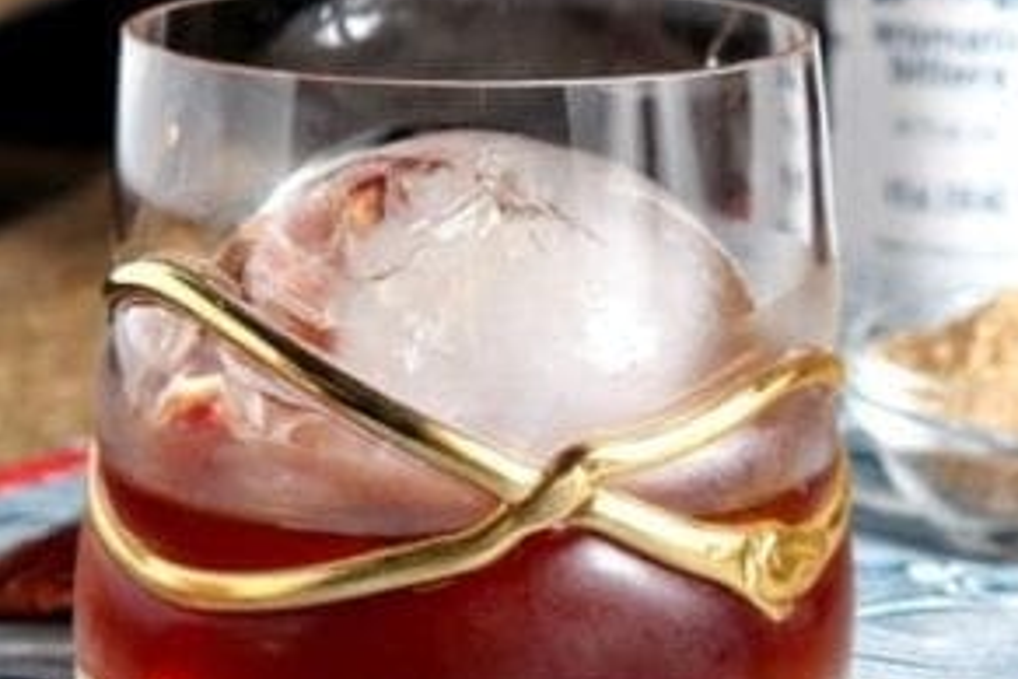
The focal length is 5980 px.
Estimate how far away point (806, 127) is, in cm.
74.9
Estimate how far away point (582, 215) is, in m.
0.727
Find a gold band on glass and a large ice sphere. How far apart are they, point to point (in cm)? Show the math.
Gold band on glass: at (495, 474), depth ~ 71.2 cm
Large ice sphere: at (495, 285), depth ~ 72.5 cm
Offset in the image plane ~ 2.2 cm
Depth offset = 72.5 - 71.2 = 1.3 cm
Total distance = sqrt(offset in the image plane**2 + depth offset**2) = sqrt(2.2**2 + 1.3**2) = 2.6 cm
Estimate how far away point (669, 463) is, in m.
0.724
